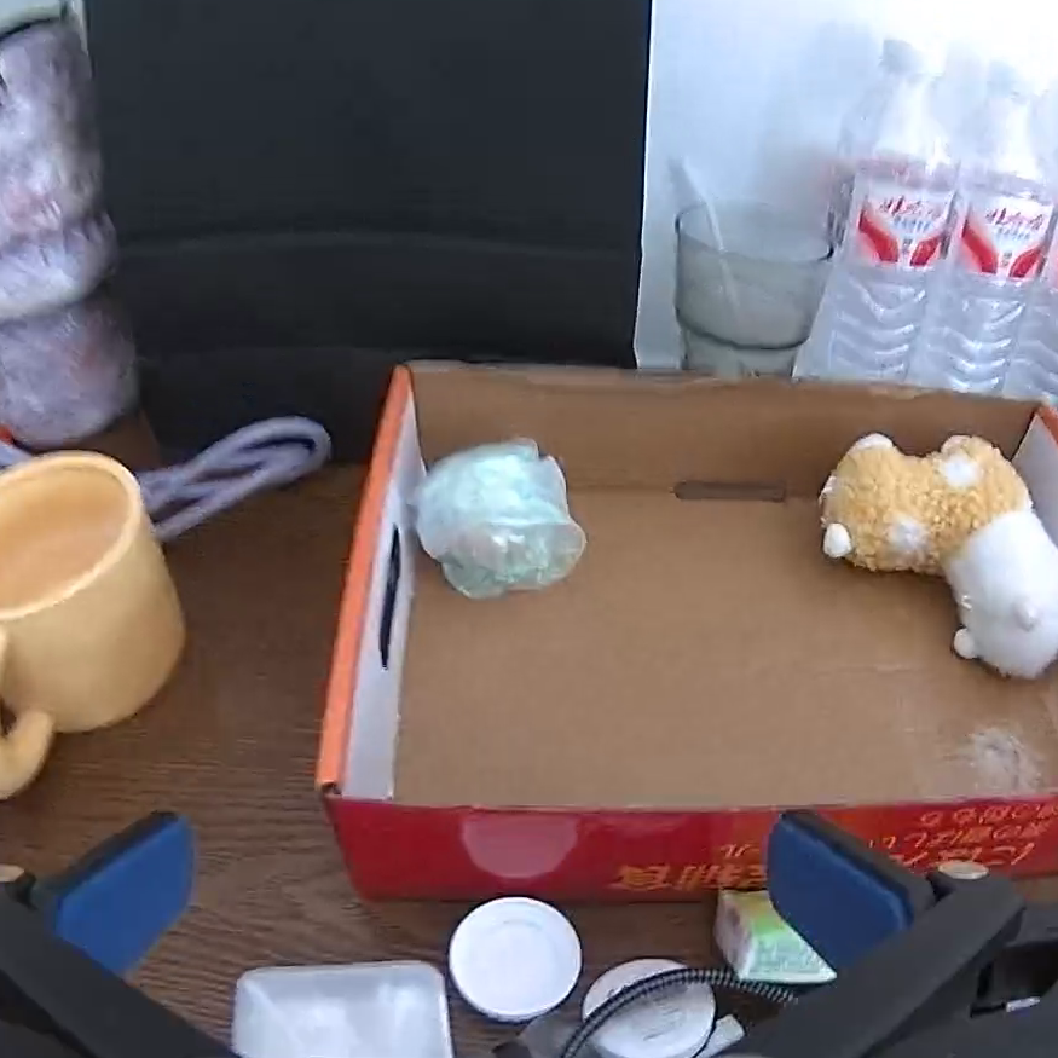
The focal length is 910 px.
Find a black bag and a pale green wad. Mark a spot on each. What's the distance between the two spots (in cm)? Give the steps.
Black bag: at (366, 80), depth ≈ 33.8 cm
Pale green wad: at (498, 518), depth ≈ 36.3 cm
Difference across the image ≈ 19.6 cm
Depth difference = 36.3 − 33.8 = 2.5 cm
Total distance = √(difference across the image² + depth difference²) = √(19.6² + 2.5²) = 19.8 cm
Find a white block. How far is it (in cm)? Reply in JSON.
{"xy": [345, 1016], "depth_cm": 23.7}
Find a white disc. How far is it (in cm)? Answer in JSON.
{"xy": [514, 958], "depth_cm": 27.3}
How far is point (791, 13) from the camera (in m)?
0.380
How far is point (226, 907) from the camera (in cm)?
30.2
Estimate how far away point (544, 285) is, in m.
0.398
